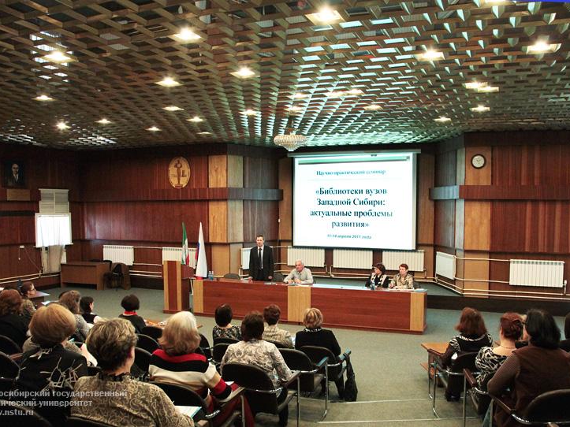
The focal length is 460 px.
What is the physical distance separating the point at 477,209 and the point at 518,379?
7.30m

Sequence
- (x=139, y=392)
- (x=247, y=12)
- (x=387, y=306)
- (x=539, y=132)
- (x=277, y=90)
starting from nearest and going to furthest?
(x=139, y=392), (x=247, y=12), (x=277, y=90), (x=387, y=306), (x=539, y=132)

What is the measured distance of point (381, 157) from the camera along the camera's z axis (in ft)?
37.5

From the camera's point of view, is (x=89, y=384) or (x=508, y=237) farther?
(x=508, y=237)

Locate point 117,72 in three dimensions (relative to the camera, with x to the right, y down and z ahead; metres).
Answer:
(-1.94, -1.62, 5.22)

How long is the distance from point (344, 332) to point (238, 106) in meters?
4.14

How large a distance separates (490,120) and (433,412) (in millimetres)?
5804

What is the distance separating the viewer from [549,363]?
289 centimetres

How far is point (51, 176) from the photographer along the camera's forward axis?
12.2 metres

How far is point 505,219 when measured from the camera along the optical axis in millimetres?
9523

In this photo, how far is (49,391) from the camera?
94.1 inches

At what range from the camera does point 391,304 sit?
7.70 metres

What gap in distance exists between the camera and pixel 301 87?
19.7 ft

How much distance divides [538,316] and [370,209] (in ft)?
28.4

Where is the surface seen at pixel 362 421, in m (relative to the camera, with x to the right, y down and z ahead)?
(0.73, 1.96, 4.31)

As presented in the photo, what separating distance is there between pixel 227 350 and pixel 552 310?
26.1ft

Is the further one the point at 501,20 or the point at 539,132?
the point at 539,132

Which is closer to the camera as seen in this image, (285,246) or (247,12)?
(247,12)

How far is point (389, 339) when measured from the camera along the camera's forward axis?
7375 mm

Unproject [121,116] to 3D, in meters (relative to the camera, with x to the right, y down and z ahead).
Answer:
(-2.83, -1.68, 7.80)

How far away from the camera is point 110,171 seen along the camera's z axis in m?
12.7

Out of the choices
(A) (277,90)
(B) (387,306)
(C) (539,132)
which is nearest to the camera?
(A) (277,90)

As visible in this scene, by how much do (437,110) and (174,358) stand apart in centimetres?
620
